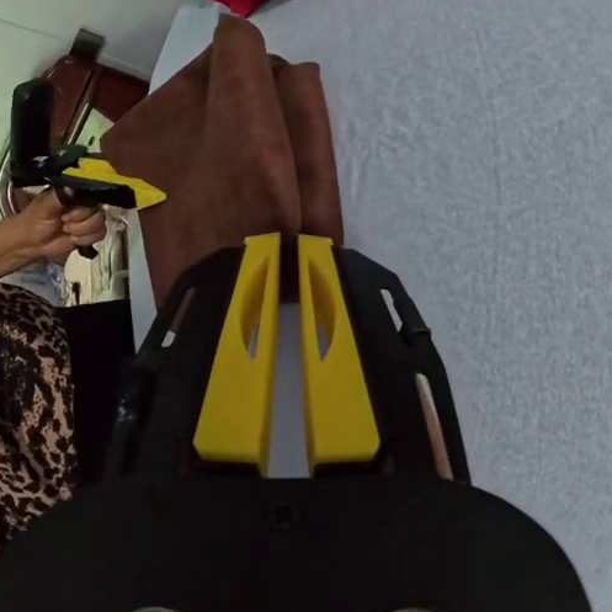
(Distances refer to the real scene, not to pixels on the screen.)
**Determine the distance from point (166, 422) to point (72, 238).**
Just about 341 mm.

**quick q: point (367, 493) under 30 mm from the cam? Write 1 for yes and 0 for no.**
0

**What's the depth to point (456, 494)?**
Roughly 53 mm from the viewpoint.

